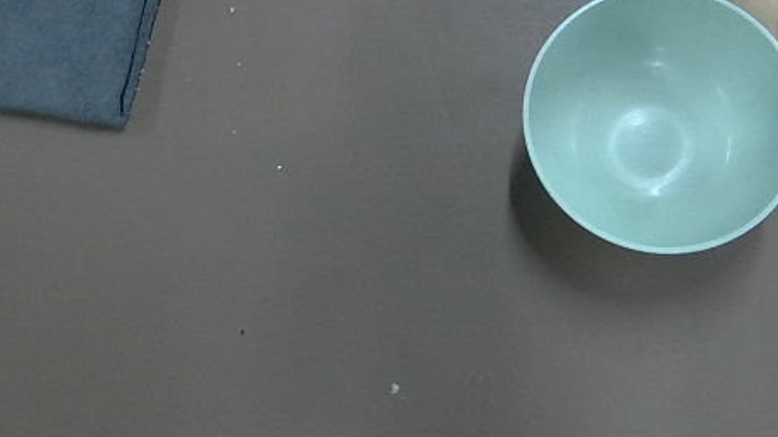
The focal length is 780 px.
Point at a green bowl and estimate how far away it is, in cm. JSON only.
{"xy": [663, 102], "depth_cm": 42.7}
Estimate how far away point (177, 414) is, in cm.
42.3
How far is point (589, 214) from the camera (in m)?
0.388
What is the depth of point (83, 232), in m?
0.449
